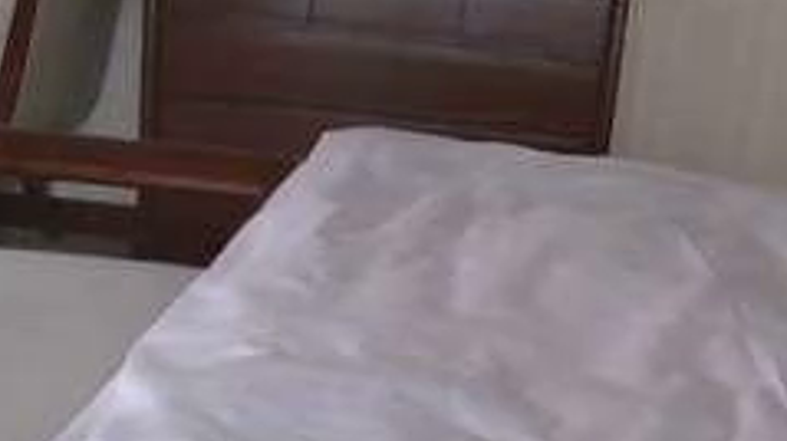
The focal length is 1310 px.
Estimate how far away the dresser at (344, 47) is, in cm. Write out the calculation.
Real span ≈ 113.9 cm
Opposite edges: (147, 25), (618, 78)
Span in pixels = √((618 - 147)² + (78 - 25)²) = 474 px
Distance from the camera = focal length × real span / span in pixels = 1310 × 113.9 / 474 = 314.8 cm
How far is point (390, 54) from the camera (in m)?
3.14
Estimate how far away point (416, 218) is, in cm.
126.8
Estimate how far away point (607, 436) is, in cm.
72.3
